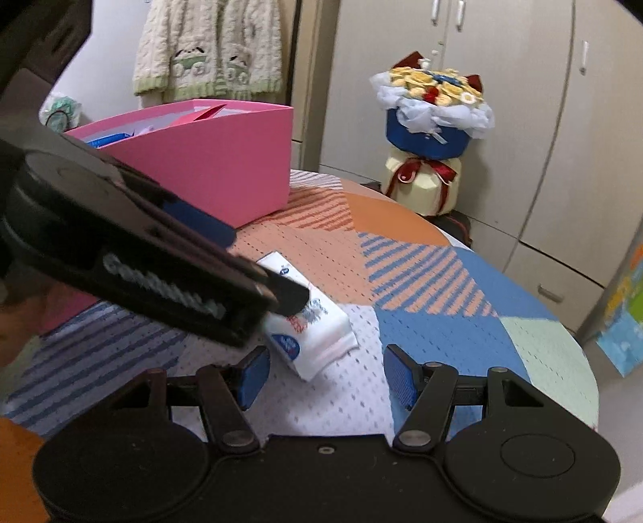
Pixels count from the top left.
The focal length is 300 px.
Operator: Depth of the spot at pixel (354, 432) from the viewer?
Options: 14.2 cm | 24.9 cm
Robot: 14.2 cm
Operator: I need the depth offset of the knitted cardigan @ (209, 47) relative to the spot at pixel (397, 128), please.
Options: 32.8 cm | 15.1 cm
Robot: 15.1 cm
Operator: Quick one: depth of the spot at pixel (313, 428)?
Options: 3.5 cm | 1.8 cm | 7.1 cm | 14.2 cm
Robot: 14.2 cm
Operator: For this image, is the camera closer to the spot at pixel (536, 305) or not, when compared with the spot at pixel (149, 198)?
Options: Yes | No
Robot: No
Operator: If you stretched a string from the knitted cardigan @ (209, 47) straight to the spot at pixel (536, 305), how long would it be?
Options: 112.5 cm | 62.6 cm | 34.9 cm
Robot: 112.5 cm
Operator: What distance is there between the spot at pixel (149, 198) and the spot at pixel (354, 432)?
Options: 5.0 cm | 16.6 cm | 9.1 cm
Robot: 16.6 cm
